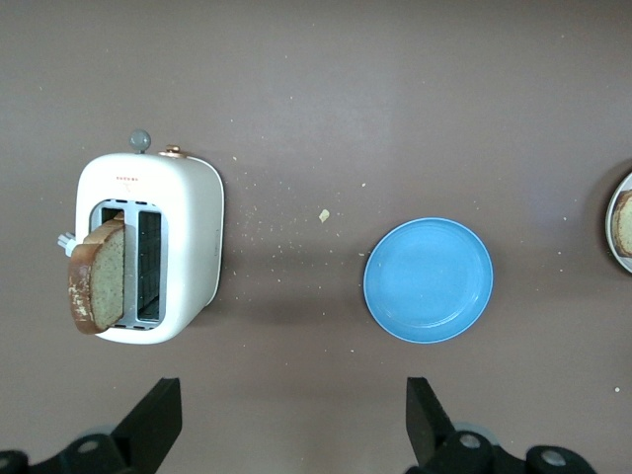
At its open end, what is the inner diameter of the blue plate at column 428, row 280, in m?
About 0.185m.
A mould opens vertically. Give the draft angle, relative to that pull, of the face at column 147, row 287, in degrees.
About 3 deg.
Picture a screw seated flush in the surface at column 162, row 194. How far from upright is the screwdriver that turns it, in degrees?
About 3 deg.
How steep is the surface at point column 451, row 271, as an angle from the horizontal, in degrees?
About 3 deg.
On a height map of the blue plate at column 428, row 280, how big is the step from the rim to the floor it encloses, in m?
About 0.017m.
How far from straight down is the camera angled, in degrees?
About 9 deg.
